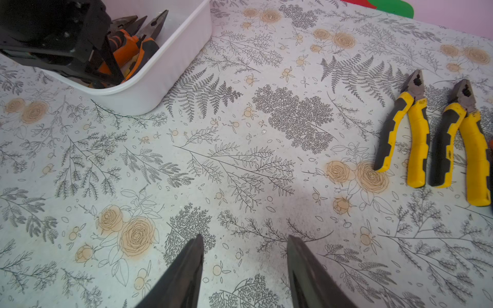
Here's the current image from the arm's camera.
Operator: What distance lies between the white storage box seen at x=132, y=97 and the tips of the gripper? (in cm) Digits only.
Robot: 21.9
